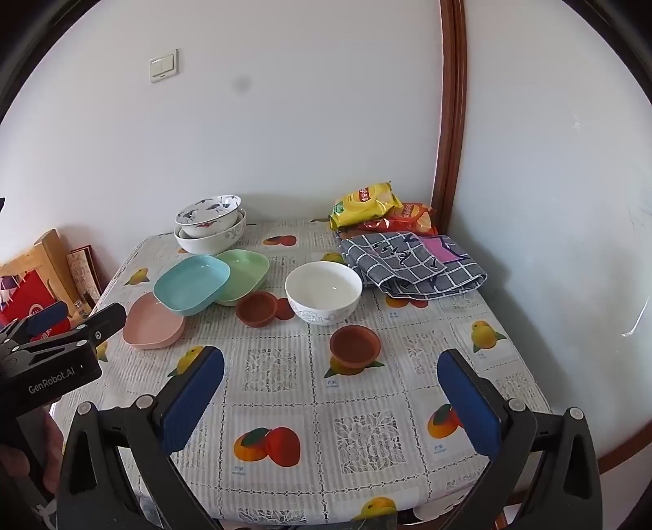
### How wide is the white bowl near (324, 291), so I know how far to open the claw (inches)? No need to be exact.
5 in

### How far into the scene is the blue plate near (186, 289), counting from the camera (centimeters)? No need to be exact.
42 cm

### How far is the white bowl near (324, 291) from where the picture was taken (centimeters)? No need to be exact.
44 cm

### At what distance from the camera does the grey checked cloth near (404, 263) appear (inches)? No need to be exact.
20 in

